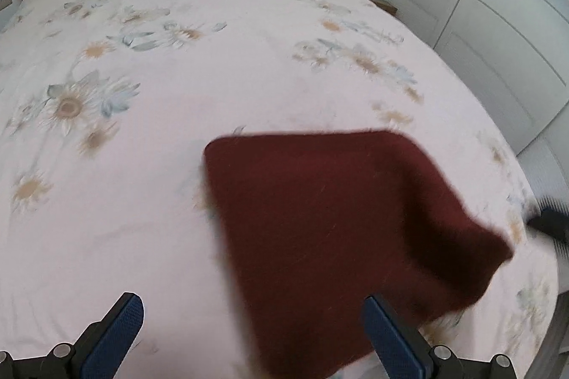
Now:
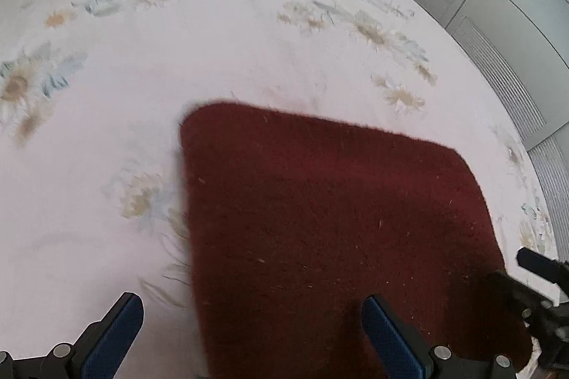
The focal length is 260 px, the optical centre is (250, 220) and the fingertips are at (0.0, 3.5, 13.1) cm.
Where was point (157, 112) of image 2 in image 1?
[205, 134]
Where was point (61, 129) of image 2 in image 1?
[128, 144]
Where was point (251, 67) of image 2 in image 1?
[276, 100]
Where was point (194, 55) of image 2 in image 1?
[229, 90]
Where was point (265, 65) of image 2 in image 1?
[286, 98]
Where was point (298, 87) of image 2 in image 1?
[313, 115]
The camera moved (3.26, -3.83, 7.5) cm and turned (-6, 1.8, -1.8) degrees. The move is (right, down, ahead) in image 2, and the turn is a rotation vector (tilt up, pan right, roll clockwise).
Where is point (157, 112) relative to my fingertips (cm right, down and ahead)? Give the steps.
Match in image 1: (205, 134)
Lens distortion: too large to triangulate
Depth by eye ≈ 21.7 cm
Right of the camera ≈ -8.8 cm
Down from the camera ≈ -10.1 cm
From the fingertips = (right, down, depth) - fingertips = (-8.8, -10.1, 21.7) - (0.0, 3.5, 13.1) = (-8.8, -13.6, 8.6) cm
Would closing now pinch that exact spot? no
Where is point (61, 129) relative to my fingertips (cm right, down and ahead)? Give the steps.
Match in image 1: (128, 144)
Lens distortion: too large to triangulate
Depth by eye ≈ 20.0 cm
Right of the camera ≈ -19.2 cm
Down from the camera ≈ -9.2 cm
From the fingertips = (right, down, depth) - fingertips = (-19.2, -9.2, 20.0) - (0.0, 3.5, 13.1) = (-19.2, -12.7, 6.9) cm
Would closing now pinch that exact spot? no
